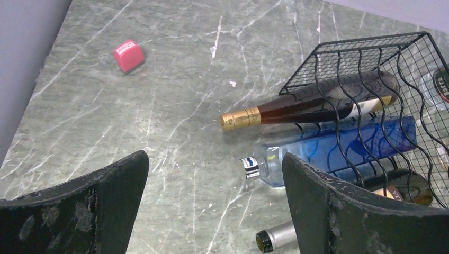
1. Would telling the robot to swing its gripper leftward in the camera frame send it toward it or away from it, with respect to the bottle at 299,107?
away from it
2. Sweeping upward from the bottom border of the picture, would the gold foil cap at 243,118 be reached after the black cap at 262,237?
yes
